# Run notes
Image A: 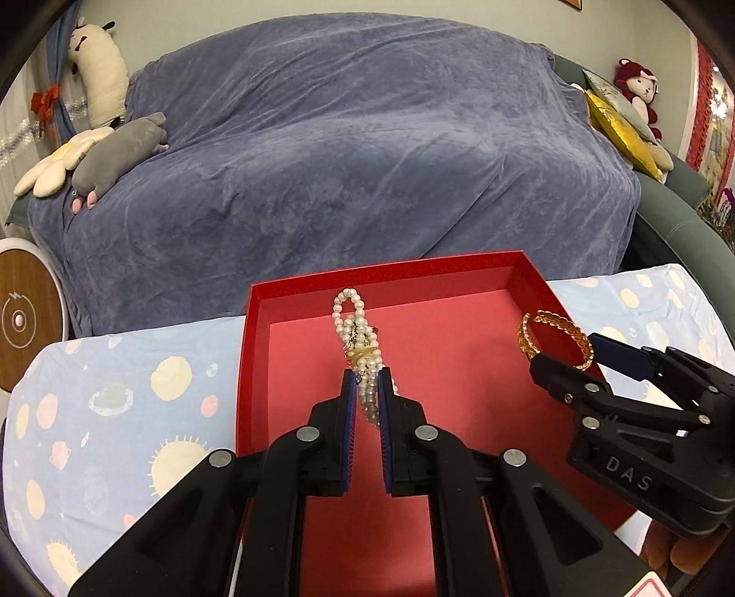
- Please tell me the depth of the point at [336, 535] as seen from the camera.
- 5.3 in.
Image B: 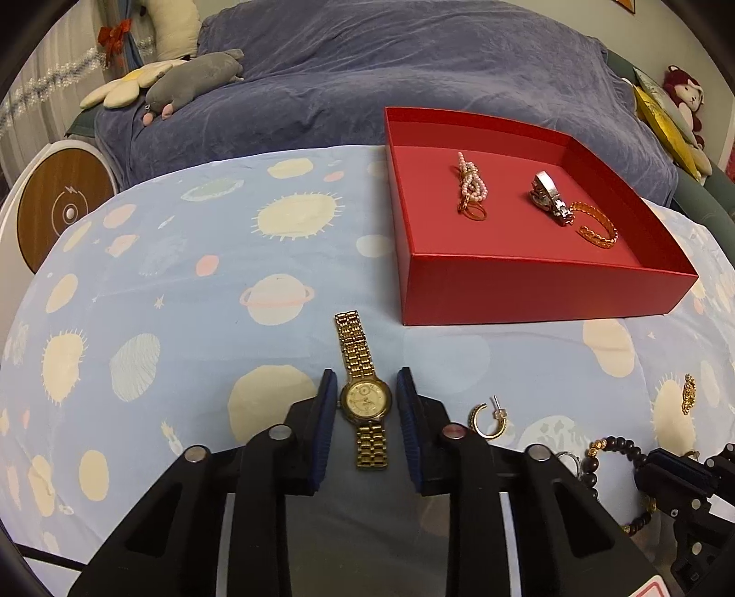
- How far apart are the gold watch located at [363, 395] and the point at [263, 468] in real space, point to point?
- 2.4 in.
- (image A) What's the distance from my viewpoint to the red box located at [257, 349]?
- 7.9 in.
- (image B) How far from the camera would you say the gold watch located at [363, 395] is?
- 4.6 in.
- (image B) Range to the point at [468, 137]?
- 10.4 in.
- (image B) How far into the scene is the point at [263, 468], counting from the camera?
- 2.4 in.
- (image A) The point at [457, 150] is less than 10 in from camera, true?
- No.
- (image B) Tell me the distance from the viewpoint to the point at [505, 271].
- 4.3 in.
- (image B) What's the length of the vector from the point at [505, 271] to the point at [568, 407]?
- 3.1 in.
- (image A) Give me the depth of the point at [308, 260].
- 26.9 in.
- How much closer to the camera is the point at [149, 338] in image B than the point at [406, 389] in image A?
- 2.5 in.
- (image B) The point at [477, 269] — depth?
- 4.3 in.
